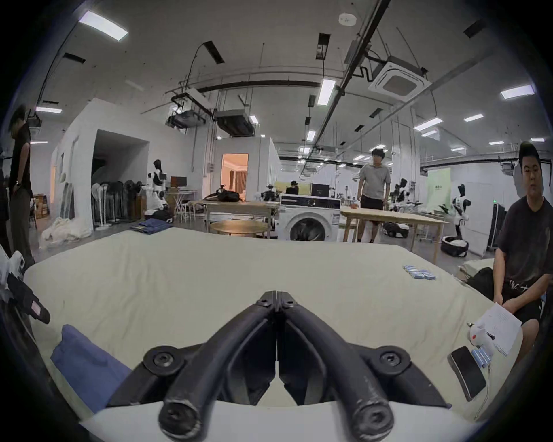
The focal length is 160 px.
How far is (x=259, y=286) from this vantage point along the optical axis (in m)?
0.489

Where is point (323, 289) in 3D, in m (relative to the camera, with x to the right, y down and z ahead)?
(0.152, 0.223, 0.486)

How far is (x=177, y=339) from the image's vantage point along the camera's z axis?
0.234 meters

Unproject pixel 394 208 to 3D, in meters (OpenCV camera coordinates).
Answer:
(3.256, -0.350, 3.743)

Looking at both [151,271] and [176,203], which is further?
[176,203]

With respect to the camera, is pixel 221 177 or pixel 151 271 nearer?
pixel 151 271

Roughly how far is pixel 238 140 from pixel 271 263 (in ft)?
21.930

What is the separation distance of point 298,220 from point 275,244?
2.086 ft

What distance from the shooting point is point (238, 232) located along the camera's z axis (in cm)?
170.5

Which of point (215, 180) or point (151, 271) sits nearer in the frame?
point (151, 271)

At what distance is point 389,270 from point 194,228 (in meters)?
3.673

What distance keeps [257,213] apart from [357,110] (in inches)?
310.76

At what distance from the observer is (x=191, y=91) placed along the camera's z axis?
2890 mm

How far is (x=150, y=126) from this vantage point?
3.447m

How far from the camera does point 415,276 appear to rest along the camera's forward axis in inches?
20.49

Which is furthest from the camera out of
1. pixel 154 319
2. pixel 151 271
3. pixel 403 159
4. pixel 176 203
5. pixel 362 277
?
pixel 403 159

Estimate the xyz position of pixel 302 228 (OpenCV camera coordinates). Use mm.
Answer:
(253, 76, 1584)

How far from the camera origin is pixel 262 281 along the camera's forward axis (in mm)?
524

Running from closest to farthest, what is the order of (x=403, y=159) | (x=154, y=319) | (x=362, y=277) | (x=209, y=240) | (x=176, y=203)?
(x=154, y=319), (x=362, y=277), (x=209, y=240), (x=176, y=203), (x=403, y=159)

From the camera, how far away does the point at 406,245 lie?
292.3cm

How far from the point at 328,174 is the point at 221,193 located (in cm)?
704.7

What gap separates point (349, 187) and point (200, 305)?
8.252 metres

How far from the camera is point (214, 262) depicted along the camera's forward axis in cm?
62.4
